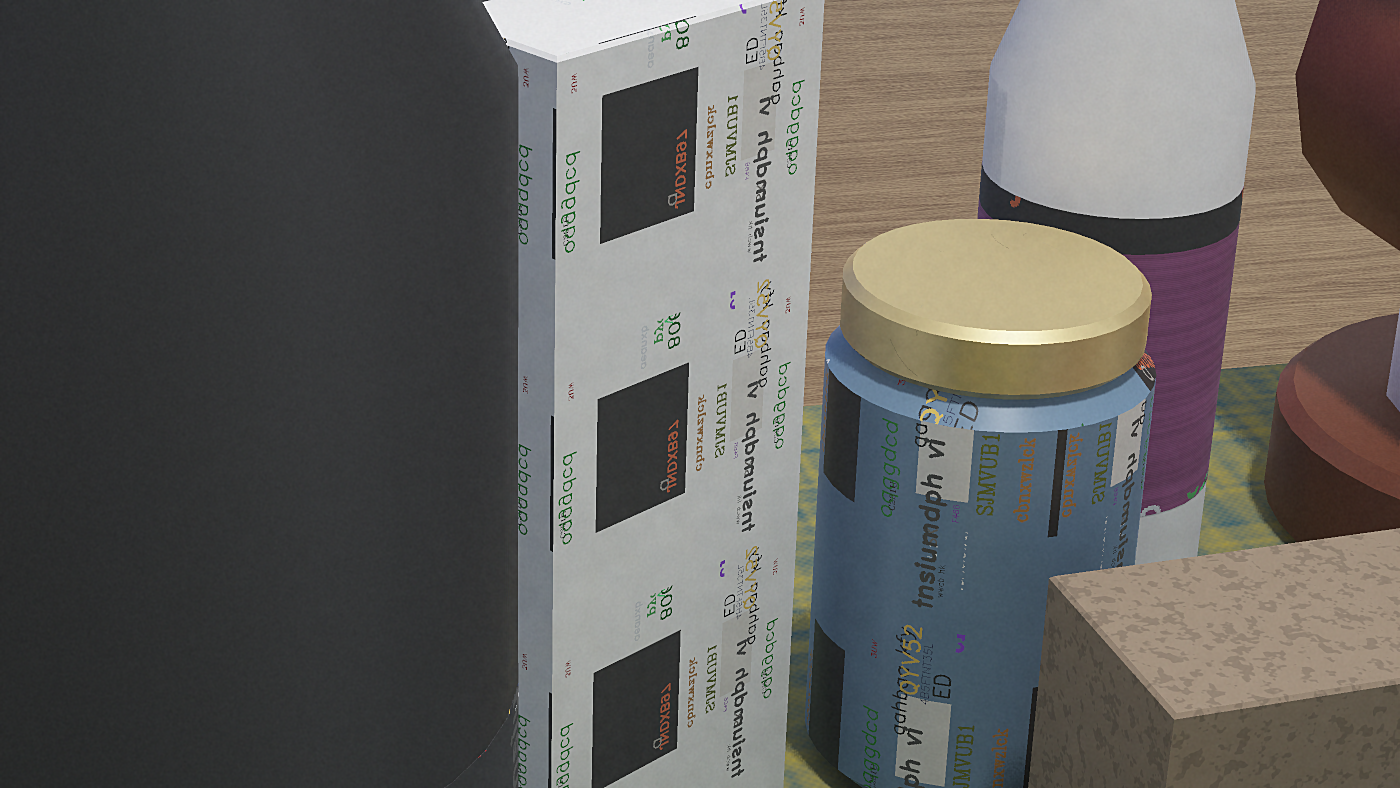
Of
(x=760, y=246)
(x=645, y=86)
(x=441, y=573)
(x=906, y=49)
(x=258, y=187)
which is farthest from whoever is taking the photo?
(x=906, y=49)

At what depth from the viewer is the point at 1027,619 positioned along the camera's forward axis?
55.1 centimetres

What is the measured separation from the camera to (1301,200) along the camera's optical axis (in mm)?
3224

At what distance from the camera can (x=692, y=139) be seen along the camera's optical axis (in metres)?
0.480

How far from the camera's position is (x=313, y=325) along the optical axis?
27.0 cm

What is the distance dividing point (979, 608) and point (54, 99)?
32.4cm

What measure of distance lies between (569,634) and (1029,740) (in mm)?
118

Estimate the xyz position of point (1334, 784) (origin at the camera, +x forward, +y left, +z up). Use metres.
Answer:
(0.503, -0.120, -0.074)

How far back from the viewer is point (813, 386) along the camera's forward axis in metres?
2.703

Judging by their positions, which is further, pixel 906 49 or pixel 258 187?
pixel 906 49

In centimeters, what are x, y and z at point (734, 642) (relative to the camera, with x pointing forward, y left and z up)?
(54.0, -0.7, -5.0)

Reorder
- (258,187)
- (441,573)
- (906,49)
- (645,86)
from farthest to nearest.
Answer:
1. (906,49)
2. (645,86)
3. (441,573)
4. (258,187)

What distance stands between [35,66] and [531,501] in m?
0.240

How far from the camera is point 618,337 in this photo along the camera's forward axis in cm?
48.3

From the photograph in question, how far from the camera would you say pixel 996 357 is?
20.77 inches

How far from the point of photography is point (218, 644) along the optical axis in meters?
0.280

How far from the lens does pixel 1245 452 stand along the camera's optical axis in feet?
2.443

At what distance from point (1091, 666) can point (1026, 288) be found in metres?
0.081

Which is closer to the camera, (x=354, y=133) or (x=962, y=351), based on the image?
(x=354, y=133)

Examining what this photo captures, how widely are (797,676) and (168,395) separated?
14.83 inches

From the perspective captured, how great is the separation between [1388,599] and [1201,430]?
0.345 ft

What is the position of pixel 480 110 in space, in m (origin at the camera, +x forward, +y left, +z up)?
(0.283, 0.023, 0.030)

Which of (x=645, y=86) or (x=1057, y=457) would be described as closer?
(x=645, y=86)
